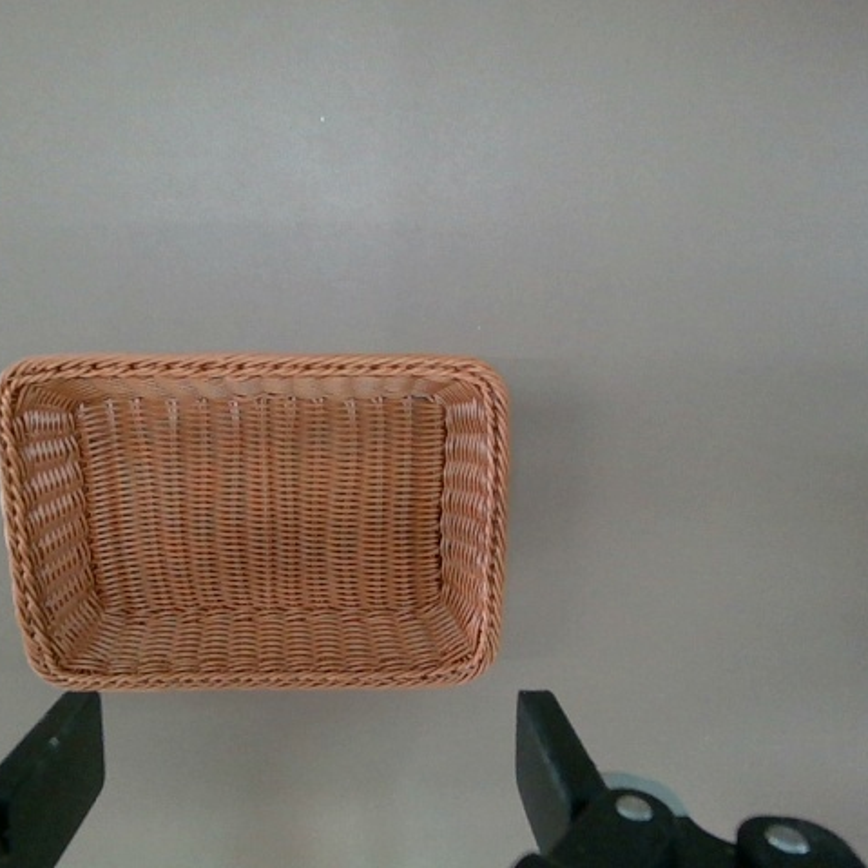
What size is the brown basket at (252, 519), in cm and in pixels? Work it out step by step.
Physical size ≈ 34.3 cm
Edge pixels: (3, 524), (505, 519)
Size in the image = √((505 − 3)² + (524 − 519)²) = 502 px
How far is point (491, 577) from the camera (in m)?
0.495
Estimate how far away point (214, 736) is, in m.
0.588
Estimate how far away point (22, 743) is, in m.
0.126
